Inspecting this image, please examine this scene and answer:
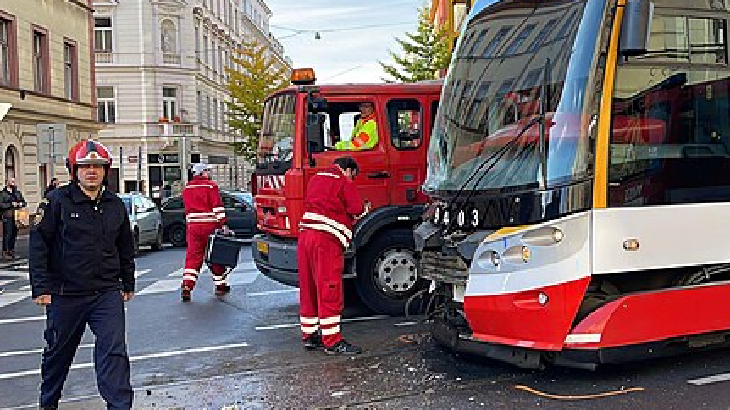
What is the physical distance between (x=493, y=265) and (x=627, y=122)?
1.39m

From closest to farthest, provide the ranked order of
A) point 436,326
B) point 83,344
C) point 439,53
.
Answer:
point 436,326, point 83,344, point 439,53

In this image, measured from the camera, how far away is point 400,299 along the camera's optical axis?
972 centimetres

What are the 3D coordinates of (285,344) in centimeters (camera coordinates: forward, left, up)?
(855, 75, -133)

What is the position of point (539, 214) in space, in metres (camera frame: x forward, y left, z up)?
(6.14, -1.22, -0.07)

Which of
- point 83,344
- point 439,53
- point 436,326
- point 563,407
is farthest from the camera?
point 439,53

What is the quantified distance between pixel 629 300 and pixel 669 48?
1868mm

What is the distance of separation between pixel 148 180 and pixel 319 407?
49.2 m

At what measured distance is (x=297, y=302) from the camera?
11.3m

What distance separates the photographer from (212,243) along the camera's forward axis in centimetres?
1197

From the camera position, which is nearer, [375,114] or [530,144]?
[530,144]

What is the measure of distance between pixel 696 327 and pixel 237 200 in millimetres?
16698

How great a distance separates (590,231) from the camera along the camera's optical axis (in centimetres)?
605

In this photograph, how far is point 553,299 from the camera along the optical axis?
6081 mm

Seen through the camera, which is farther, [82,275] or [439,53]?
[439,53]

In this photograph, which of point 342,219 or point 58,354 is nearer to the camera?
point 58,354

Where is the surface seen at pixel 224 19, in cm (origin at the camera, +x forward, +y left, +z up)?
(6850, 1069, 1418)

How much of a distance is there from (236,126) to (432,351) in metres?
36.7

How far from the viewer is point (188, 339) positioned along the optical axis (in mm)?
9135

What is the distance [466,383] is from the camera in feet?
21.5

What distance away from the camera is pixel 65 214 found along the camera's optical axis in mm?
6031

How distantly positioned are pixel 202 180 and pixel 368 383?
6.30 meters

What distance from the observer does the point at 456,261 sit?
6.87 meters
